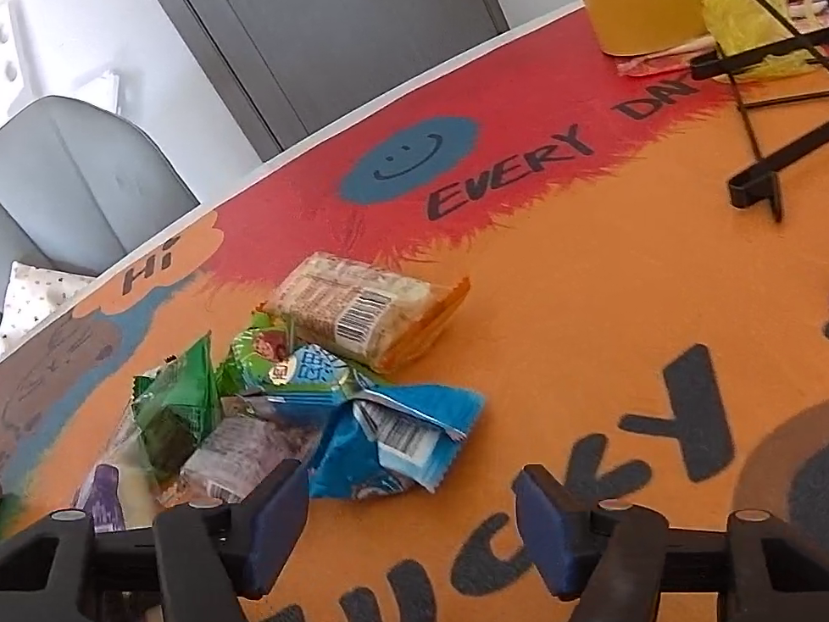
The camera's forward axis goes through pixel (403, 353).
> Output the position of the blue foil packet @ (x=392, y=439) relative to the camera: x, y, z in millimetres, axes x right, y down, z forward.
[-5, 34, 186]
